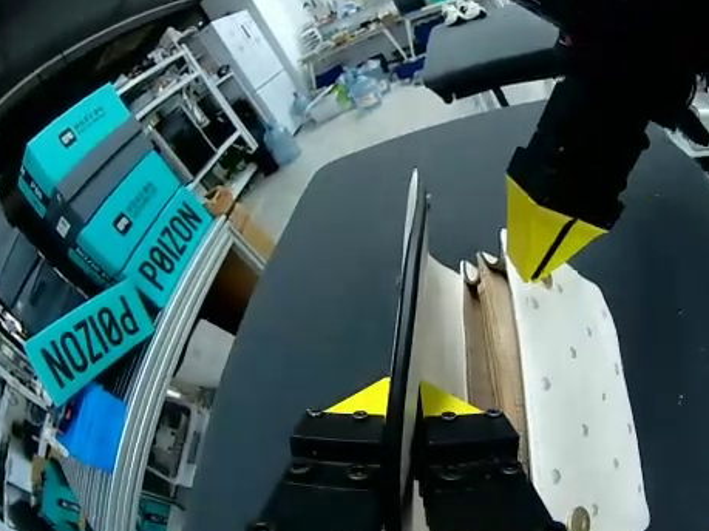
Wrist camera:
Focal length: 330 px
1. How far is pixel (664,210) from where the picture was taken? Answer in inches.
9.4 inches
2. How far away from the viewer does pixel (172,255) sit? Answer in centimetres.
81.8 centimetres
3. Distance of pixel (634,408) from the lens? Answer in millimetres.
166 millimetres
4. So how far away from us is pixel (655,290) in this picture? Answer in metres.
0.205 metres
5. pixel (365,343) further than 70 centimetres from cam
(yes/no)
no
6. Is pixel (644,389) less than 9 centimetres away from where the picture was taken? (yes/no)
no
